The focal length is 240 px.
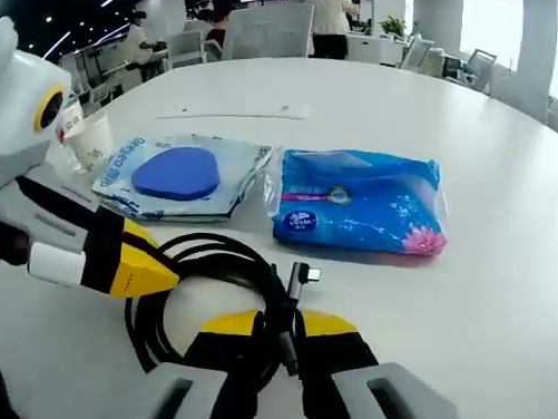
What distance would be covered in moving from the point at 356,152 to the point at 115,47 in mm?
5641

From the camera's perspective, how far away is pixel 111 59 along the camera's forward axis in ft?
10.77

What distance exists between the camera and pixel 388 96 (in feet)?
1.42

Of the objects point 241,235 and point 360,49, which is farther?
point 360,49

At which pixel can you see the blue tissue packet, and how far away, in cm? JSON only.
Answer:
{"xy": [360, 202], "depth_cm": 17.5}

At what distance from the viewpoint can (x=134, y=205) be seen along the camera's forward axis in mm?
210

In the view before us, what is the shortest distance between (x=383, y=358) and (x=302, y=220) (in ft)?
0.36

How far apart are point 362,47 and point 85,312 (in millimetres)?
3149

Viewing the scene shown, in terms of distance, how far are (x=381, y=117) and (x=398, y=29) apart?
338.6cm

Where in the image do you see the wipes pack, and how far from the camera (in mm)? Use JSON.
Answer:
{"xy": [182, 173], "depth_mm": 234}

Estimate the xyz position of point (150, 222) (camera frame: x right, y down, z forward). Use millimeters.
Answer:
(-124, 13, 205)

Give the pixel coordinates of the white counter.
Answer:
[478, 136]

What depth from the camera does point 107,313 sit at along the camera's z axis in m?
0.14

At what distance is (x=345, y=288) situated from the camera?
15.3 centimetres

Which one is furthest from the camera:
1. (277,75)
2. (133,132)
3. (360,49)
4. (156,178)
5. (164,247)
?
(360,49)

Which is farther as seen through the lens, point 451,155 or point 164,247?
point 451,155

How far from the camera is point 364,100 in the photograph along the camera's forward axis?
1.325 feet

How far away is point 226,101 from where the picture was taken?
1.394ft

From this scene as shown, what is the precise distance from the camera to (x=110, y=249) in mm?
95

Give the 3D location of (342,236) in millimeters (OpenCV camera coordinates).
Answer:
(45, 19, 163)
